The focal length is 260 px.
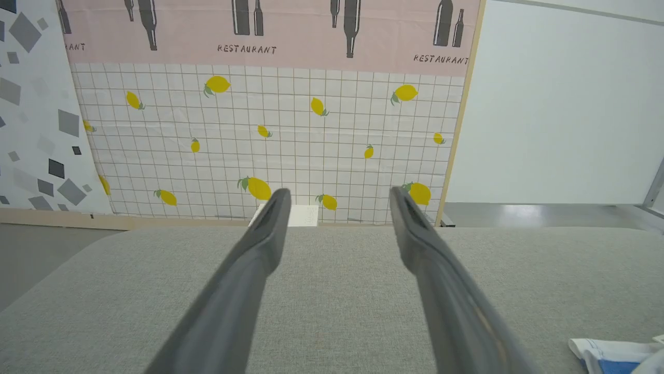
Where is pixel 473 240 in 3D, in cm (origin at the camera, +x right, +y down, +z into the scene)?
(23.1, 10.1, 40.1)

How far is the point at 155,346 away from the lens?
0.722 ft

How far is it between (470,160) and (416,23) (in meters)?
0.621

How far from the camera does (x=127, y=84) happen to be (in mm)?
768

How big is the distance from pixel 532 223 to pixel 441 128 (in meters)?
0.733

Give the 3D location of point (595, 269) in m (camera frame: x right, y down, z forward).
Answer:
(0.371, 0.130, 0.333)

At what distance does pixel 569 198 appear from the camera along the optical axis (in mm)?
1159

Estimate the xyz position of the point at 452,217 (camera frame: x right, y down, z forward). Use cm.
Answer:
(55.5, 18.4, 114.4)

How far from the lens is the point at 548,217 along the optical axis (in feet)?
3.856

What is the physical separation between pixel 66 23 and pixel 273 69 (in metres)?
0.620

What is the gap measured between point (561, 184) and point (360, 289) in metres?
1.339

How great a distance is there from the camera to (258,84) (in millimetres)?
780

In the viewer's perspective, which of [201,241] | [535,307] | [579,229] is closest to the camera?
[535,307]

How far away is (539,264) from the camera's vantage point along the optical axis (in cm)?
34.3

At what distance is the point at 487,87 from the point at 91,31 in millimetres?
1343

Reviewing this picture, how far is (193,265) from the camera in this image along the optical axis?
0.324 metres

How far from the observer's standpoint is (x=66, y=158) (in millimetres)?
849

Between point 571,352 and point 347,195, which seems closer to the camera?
point 571,352

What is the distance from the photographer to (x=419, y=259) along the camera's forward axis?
0.249ft

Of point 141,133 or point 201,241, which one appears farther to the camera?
point 141,133

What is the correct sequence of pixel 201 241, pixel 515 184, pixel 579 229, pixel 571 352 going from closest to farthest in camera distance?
pixel 571 352 < pixel 201 241 < pixel 579 229 < pixel 515 184

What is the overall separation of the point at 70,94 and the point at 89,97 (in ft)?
0.194

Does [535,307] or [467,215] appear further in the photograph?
[467,215]
